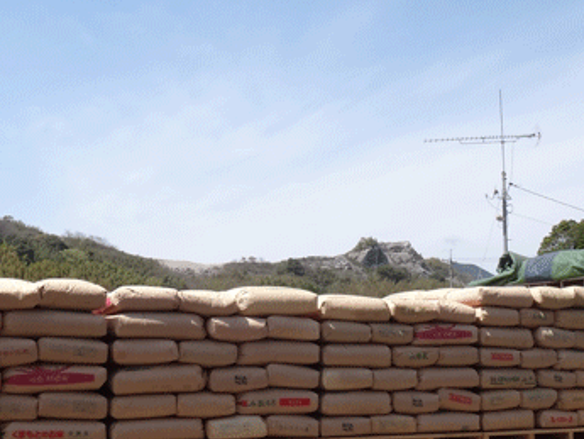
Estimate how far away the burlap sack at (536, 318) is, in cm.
668.4
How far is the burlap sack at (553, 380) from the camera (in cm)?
676.6
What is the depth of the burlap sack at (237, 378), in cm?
539.8
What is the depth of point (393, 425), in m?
5.916
